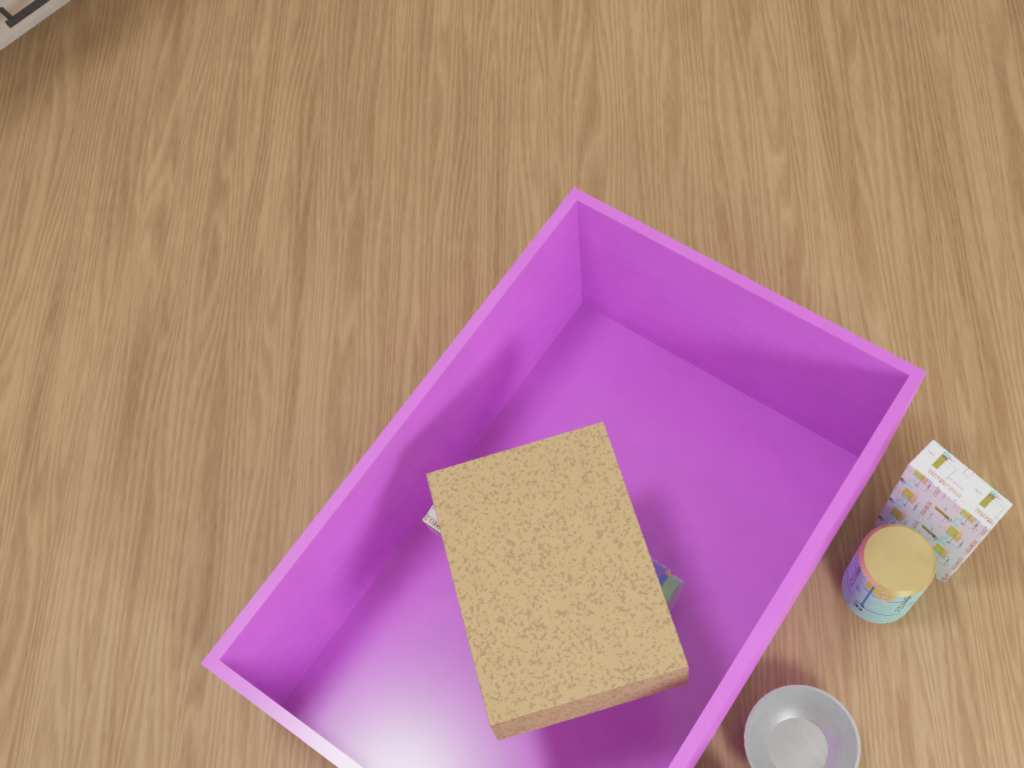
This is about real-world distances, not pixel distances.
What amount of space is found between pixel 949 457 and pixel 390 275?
69.3cm

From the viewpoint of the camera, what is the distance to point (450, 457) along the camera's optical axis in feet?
4.37

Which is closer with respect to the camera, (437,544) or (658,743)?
(658,743)

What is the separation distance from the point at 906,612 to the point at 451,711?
48.3 cm

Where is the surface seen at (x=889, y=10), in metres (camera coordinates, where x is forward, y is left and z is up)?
(1.617, -0.504, 0.499)

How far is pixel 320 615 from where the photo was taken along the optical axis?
48.67 inches

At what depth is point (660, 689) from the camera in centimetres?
107.4

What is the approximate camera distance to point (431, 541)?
133.8cm

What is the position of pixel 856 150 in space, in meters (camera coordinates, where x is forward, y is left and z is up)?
(1.524, -0.434, 0.294)

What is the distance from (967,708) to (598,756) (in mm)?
375

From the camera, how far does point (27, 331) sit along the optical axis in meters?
1.50

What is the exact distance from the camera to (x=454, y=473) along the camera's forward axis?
115.5 cm

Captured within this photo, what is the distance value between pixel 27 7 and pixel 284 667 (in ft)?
3.27

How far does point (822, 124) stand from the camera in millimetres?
1545

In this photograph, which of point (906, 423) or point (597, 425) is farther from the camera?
point (906, 423)

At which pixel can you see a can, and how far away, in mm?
(888, 573), 1176 mm

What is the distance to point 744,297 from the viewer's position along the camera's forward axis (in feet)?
3.98

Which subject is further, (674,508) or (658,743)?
(674,508)
